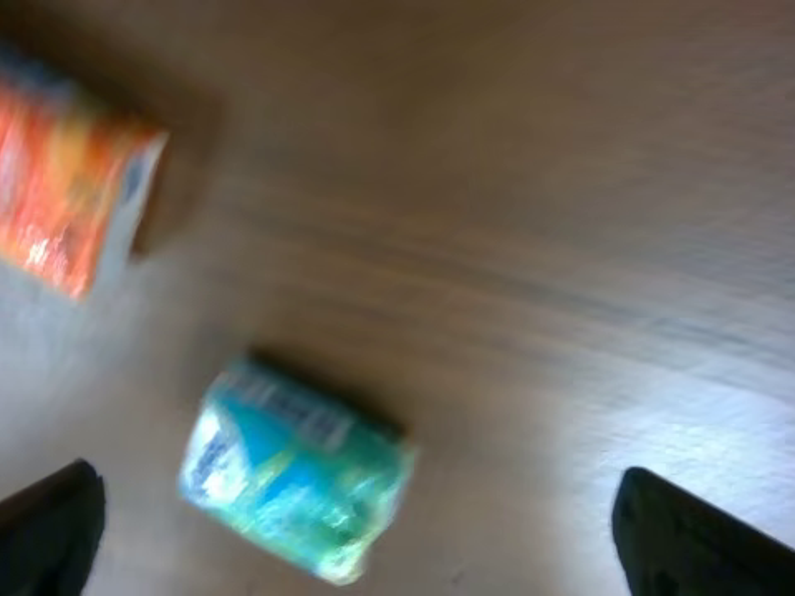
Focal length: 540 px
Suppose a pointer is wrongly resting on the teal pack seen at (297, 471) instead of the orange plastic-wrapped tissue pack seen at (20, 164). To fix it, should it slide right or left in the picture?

left

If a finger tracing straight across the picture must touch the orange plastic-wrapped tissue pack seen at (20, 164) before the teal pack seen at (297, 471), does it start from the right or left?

left

